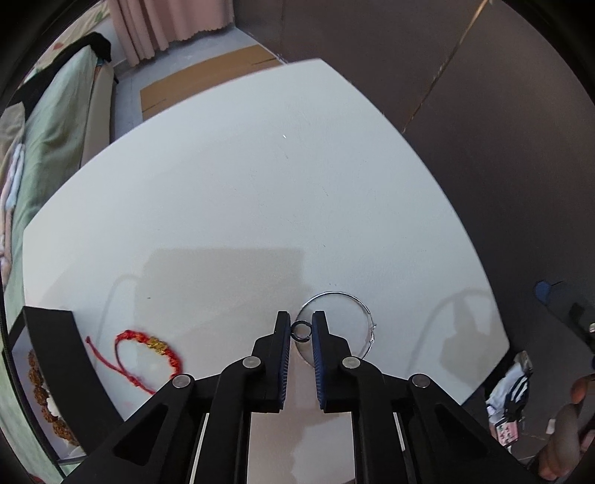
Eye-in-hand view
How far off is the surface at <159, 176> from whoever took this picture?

15.0 centimetres.

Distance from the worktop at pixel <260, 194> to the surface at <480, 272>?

18.5 centimetres.

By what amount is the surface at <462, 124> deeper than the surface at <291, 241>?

19.5 centimetres.

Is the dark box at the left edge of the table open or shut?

The box is open, with a brown beaded item visible inside.

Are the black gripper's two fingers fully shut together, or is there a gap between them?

A small gap between them

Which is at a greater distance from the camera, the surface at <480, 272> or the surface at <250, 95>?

The surface at <250, 95>.

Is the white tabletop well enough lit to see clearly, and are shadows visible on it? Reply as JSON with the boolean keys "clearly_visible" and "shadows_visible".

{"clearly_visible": true, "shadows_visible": true}

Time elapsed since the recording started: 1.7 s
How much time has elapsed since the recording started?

1.7 s

